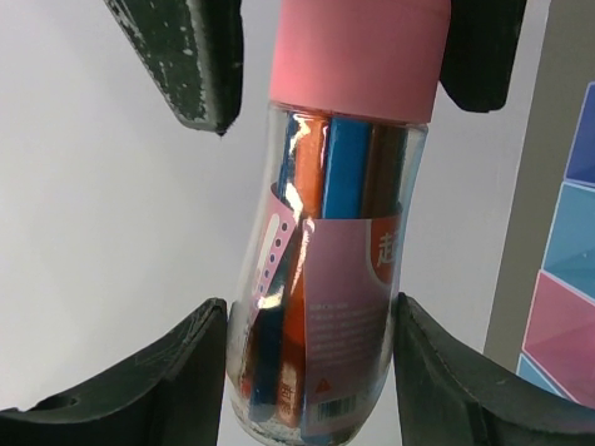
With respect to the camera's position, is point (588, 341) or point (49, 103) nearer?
point (588, 341)

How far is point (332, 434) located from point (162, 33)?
104 millimetres

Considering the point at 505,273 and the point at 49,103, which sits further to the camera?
the point at 505,273

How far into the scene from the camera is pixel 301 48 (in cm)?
11.0

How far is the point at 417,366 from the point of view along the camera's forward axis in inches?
3.90

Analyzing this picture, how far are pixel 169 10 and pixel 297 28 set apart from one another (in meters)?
0.05

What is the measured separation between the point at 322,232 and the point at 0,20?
1.874 ft

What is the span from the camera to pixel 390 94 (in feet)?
0.36

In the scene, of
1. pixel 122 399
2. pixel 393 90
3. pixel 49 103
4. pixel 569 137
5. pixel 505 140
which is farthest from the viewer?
pixel 505 140

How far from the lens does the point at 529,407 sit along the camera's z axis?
0.07 m

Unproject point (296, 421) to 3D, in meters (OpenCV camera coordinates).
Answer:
(0.000, 0.052, 0.125)

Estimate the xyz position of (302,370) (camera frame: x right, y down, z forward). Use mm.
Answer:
(1, 37, 123)

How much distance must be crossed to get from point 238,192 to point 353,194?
0.48m

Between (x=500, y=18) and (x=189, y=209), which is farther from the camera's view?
(x=189, y=209)

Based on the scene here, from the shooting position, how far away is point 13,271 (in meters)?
0.58

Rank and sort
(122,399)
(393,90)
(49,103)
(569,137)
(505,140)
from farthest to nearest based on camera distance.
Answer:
(505,140)
(49,103)
(569,137)
(393,90)
(122,399)

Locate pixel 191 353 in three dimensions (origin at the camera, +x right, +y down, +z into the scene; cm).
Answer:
(-2.1, 2.6, 9.7)

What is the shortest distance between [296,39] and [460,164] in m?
0.53

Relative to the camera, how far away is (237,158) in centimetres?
57.8

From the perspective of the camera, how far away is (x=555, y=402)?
6.9 centimetres

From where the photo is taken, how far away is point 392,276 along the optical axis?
12.9cm

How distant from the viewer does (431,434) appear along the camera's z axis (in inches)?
3.41

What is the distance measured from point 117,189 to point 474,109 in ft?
1.67
